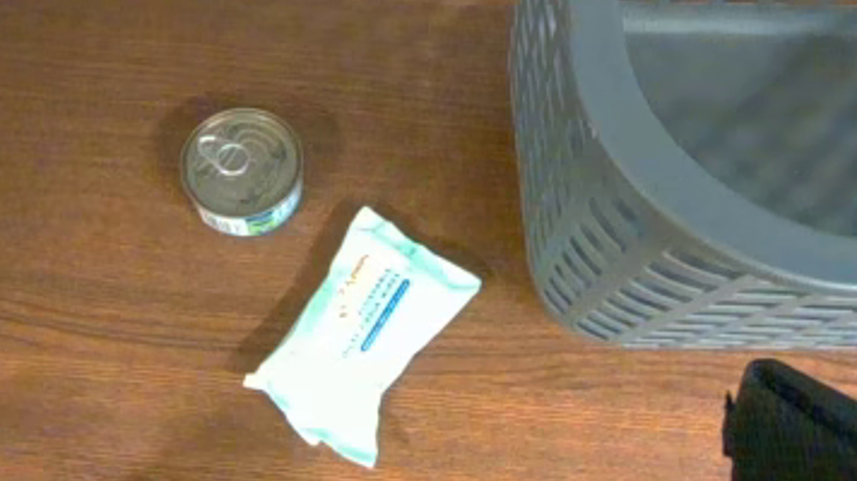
- Were the small tin can @ (241, 157) dragged directly away from the gripper, would it drift right or left in this view?
- left
- Quick one: tapping the mint wipes pack @ (391, 297) to move it nearer the small tin can @ (241, 157). right or left side, as seen in the image?
- right
